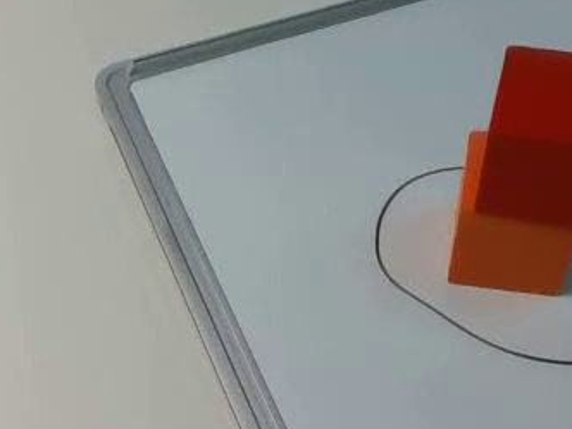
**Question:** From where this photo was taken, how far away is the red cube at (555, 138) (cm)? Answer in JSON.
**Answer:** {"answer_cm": 39.8}

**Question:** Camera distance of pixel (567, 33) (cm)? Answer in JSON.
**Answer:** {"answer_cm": 60.0}

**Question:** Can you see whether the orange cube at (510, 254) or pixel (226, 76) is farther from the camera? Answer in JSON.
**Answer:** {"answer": "pixel (226, 76)"}

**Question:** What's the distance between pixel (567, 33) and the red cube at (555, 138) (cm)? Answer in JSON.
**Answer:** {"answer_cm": 22.3}

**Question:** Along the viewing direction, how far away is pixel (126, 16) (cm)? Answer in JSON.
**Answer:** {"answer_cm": 62.9}

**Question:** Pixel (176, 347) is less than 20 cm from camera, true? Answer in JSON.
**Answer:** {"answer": false}

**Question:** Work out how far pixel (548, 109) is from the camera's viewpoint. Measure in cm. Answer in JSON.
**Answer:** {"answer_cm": 40.7}

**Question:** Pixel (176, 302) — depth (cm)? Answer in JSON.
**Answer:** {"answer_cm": 48.0}

